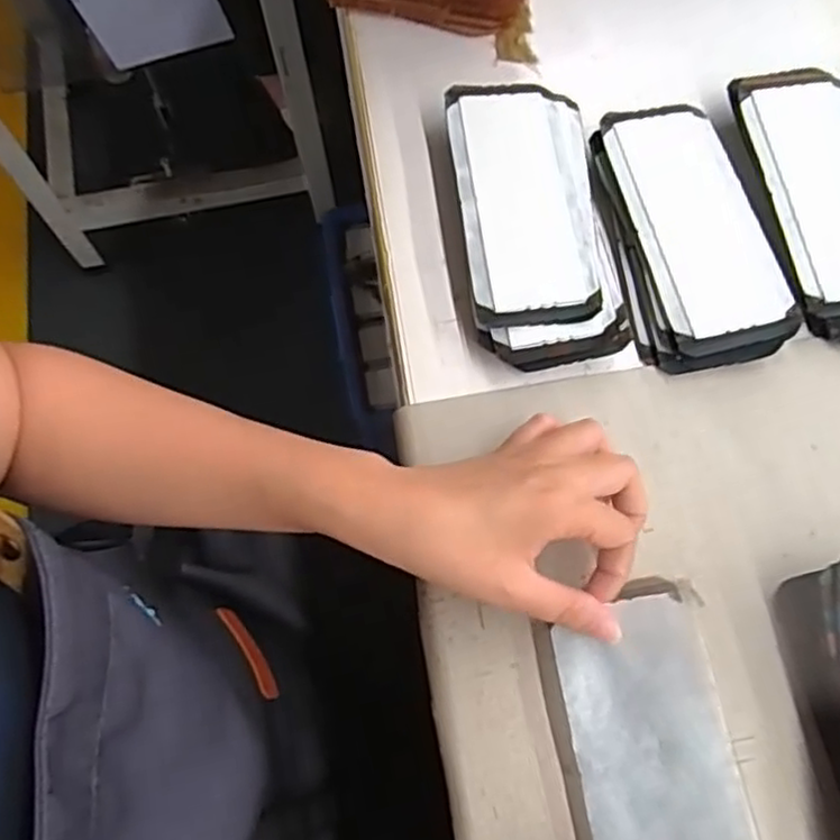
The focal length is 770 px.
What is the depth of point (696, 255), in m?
0.45
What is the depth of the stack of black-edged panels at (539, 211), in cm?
46.7
